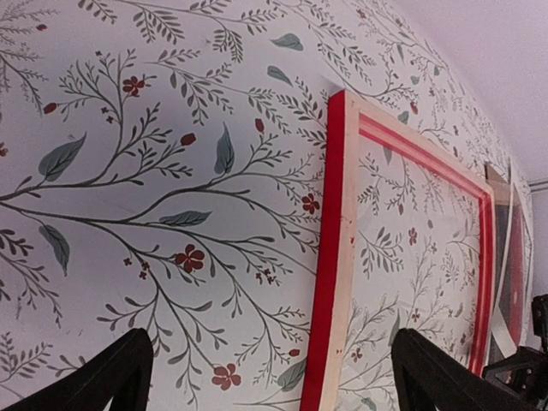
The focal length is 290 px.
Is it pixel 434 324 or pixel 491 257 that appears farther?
pixel 491 257

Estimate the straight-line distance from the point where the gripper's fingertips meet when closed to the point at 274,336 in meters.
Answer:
0.085

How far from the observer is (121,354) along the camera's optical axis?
7.3 cm

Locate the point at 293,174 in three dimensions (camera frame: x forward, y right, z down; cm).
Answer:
(19.7, 1.5, -1.8)

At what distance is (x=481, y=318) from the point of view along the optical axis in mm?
325

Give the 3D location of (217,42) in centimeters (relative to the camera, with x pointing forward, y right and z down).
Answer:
(18.2, -3.8, -11.1)

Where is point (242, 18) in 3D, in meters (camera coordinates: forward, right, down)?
(0.196, -0.022, -0.142)

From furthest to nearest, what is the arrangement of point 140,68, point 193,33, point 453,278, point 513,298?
point 513,298, point 453,278, point 193,33, point 140,68

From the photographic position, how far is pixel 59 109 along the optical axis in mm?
126

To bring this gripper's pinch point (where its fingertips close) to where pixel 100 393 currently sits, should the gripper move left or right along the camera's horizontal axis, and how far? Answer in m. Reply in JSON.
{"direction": "left", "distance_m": 0.047}

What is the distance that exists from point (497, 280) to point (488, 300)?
76 millimetres

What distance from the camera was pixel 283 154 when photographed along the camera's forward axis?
0.196 metres

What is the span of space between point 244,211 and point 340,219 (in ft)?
0.212

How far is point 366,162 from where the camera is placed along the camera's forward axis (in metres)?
0.237

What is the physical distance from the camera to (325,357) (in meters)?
0.168

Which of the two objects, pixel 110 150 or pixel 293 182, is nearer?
pixel 110 150

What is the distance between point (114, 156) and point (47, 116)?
47mm

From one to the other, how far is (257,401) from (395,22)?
0.445 meters

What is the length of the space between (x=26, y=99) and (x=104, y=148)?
59mm

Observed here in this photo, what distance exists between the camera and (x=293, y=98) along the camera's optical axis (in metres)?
0.207

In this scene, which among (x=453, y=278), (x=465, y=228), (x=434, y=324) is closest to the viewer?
(x=434, y=324)

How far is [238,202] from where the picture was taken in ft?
0.571

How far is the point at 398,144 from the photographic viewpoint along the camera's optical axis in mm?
257

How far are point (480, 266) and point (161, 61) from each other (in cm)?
45.9

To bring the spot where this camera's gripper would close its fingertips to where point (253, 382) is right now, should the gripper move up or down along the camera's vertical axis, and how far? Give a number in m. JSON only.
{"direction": "down", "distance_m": 0.062}

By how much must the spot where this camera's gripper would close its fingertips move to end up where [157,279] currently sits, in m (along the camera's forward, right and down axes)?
(0.050, -0.061, -0.010)
